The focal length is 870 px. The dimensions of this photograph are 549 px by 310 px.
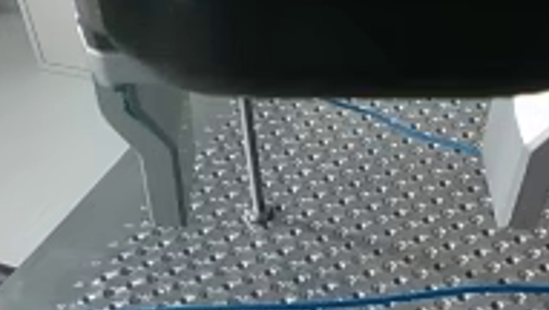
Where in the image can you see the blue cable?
[306,302]

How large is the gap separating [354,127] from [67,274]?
244 mm

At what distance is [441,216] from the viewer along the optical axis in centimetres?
58.6

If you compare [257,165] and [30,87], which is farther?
[30,87]

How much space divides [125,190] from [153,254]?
7.6 centimetres

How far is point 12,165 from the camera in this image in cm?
189.8

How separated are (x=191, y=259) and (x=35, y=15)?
5.309 ft

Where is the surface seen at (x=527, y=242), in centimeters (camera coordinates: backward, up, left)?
(-55.9, -5.6, -16.1)

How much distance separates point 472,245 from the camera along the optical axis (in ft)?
1.841

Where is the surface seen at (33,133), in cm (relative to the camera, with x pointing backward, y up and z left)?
(-197.8, 4.9, 54.6)

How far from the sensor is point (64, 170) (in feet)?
6.102

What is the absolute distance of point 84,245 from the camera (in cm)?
59.7

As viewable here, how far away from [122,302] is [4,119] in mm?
1592

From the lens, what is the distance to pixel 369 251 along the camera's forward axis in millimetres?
567

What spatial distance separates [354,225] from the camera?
58.7 centimetres

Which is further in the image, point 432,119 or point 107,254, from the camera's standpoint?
point 432,119

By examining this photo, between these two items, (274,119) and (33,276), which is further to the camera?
(274,119)

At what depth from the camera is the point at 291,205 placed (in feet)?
2.005
